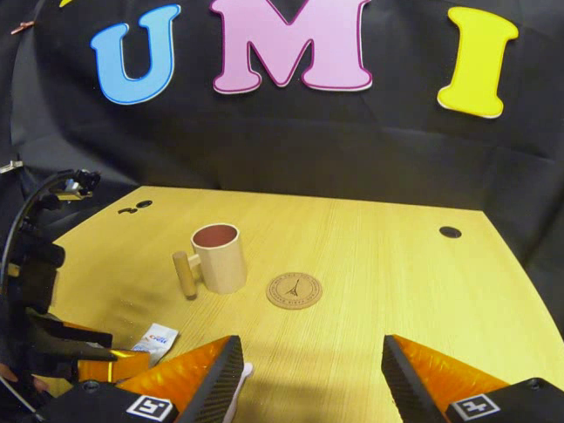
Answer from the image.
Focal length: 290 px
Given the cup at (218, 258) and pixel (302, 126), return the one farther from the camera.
pixel (302, 126)

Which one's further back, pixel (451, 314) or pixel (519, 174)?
pixel (519, 174)

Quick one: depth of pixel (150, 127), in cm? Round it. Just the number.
69

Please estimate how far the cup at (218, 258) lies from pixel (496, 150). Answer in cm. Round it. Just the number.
64

